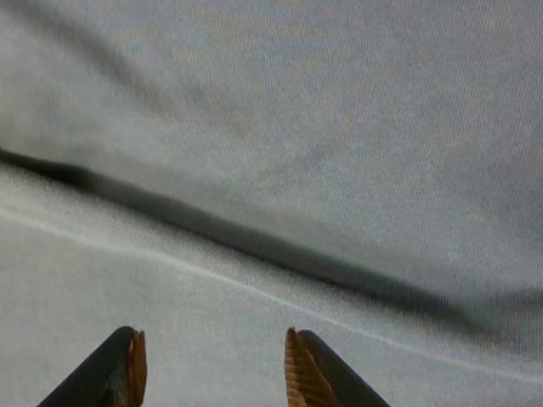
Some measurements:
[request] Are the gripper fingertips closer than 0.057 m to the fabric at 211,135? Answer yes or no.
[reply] No
